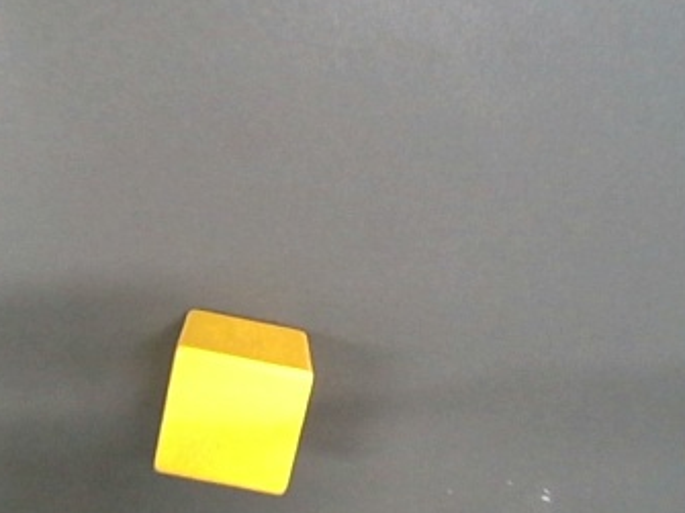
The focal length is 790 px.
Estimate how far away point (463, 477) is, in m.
0.345
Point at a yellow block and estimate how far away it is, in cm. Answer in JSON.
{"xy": [240, 381], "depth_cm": 28.0}
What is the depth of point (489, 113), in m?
0.311
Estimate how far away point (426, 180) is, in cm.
31.7
